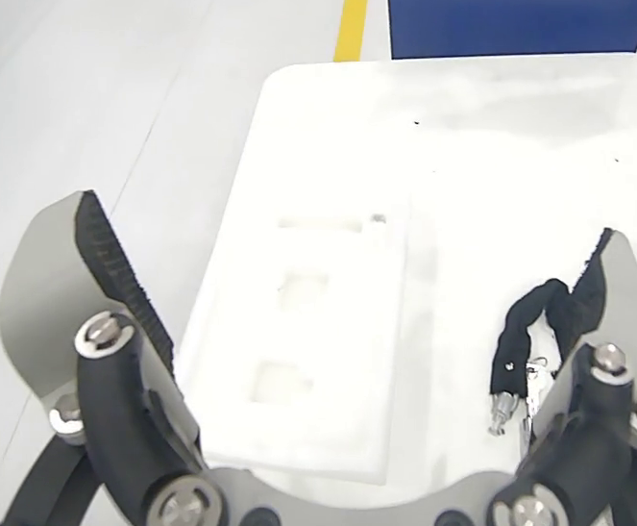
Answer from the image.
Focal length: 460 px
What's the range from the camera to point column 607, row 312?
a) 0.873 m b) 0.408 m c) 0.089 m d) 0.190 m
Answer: c) 0.089 m
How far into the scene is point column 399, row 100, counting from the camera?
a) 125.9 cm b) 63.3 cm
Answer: b) 63.3 cm
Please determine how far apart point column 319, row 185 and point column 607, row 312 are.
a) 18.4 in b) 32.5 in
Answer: a) 18.4 in
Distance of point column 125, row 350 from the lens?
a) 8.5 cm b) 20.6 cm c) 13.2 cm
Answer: a) 8.5 cm
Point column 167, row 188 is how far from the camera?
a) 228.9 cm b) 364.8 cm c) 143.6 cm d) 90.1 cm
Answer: c) 143.6 cm
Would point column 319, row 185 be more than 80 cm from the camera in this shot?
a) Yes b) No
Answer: b) No
